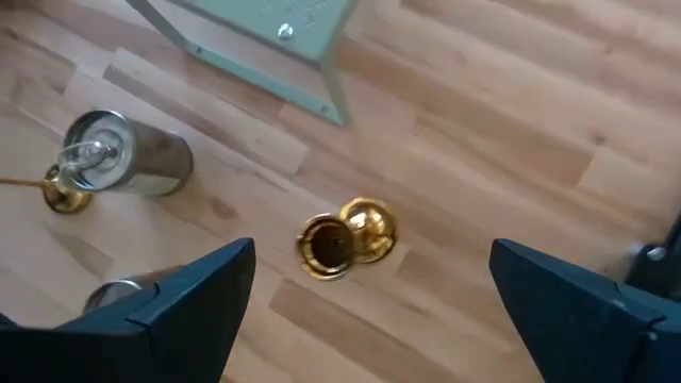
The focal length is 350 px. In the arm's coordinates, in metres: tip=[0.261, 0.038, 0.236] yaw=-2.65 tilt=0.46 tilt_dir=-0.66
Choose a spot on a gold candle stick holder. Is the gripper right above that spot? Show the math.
Gold candle stick holder: at (343, 239)
Spot straight below the gripper: (407, 222)
Gap right in the picture ≈ -0.026 m
Gap up in the picture ≈ -0.002 m
Picture right, in the arm's axes = (cos(yaw), sin(yaw)) = (cos(-2.65), sin(-2.65)) = (-0.882, -0.472)
Picture up, in the arm's axes = (-sin(yaw), cos(yaw)) = (0.472, -0.882)
Move = gap right × picture right + gap up × picture up = -0.026 × (-0.882, -0.472) + (-0.002) × (0.472, -0.882) = (0.022, 0.014) m
New position = tip + move = (0.261, 0.038) + (0.022, 0.014) = (0.283, 0.052) m
Length of the move = √(0.022² + 0.014²) = 0.026 m
Lined up (within 0.02 m)? 0.026 ≥ 0.02, so no
